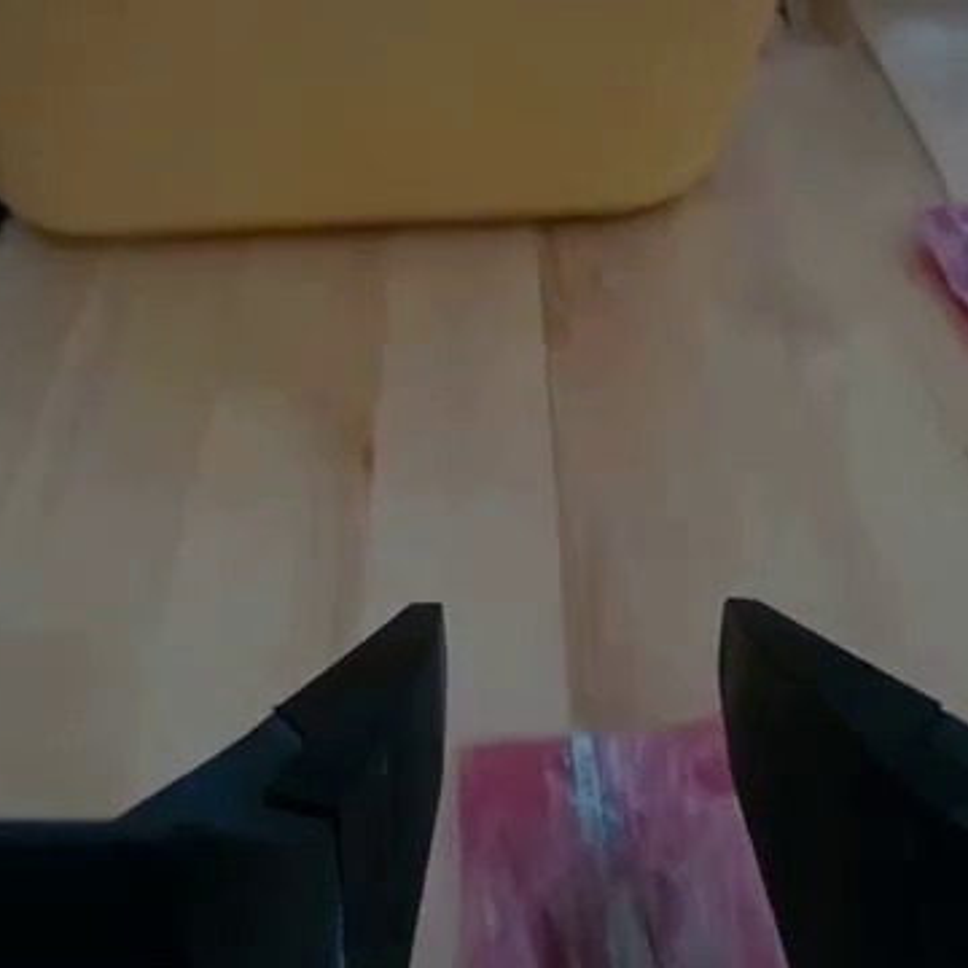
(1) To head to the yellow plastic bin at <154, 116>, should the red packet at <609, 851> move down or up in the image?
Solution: up
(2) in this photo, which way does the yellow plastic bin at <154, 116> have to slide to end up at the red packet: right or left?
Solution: right
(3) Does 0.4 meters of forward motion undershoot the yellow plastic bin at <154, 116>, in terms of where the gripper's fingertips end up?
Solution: nope
